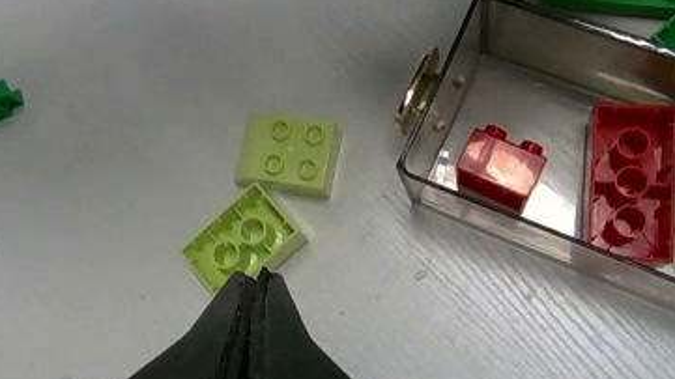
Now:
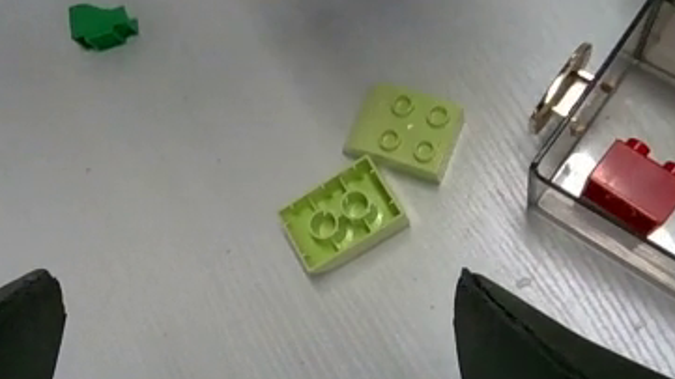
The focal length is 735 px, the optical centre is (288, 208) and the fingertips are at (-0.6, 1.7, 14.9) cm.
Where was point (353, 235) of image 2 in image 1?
[257, 259]
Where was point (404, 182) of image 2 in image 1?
[295, 201]
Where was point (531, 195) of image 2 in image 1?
[411, 192]
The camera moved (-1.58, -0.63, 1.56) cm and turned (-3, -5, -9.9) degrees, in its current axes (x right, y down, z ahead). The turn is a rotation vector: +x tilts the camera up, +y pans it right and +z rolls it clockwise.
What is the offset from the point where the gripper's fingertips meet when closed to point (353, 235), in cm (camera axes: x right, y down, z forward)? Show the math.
Same point in image 1: (257, 259)
Lens distortion: small
Without the rotation = (257, 259) rotated by (3, 5, 9.9) degrees = (316, 220)
Disparity in x = 316 − 353 = -37 px
Pixels from centre = 316 − 288 = 28 px
Depth = (focal length × move right − pixels from centre × move ahead) / disparity = (735 × (-1.58) − 28 × 1.56) / (-37) = (-1161.3 − 43.68) / (-37) = -1204.98 / (-37) = 32.6 cm
Right of the camera = (x − centre x) × depth / focal length = (353 − 288) × 32.6 / 735 = 2.9 cm
Down from the camera = (y − centre y) × depth / focal length = (235 − 208) × 32.6 / 735 = 1.2 cm
Offset = (right, down, depth) − fingertips = (2.9, 1.2, 32.6) − (-0.6, 1.7, 14.9) = (3.5, -0.5, 17.7) cm
Would the fingertips close on that exact spot? no
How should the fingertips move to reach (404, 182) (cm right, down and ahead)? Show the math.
Same point in image 1: (295, 201)
Lens distortion: small
Without the rotation = (295, 201) rotated by (3, 5, 9.9) degrees = (364, 169)
Disparity in x = 364 − 404 = -40 px
Pixels from centre = 364 − 288 = 76 px
Depth = (focal length × move right − pixels from centre × move ahead) / disparity = (735 × (-1.58) − 76 × 1.56) / (-40) = (-1161.3 − 118.56) / (-40) = -1279.86 / (-40) = 32.0 cm
Right of the camera = (x − centre x) × depth / focal length = (404 − 288) × 32.0 / 735 = 5.1 cm
Down from the camera = (y − centre y) × depth / focal length = (182 − 208) × 32.0 / 735 = -1.1 cm
Offset = (right, down, depth) − fingertips = (5.1, -1.1, 32.0) − (-0.6, 1.7, 14.9) = (5.7, -2.8, 17.1) cm
Would the fingertips close on that exact spot? no
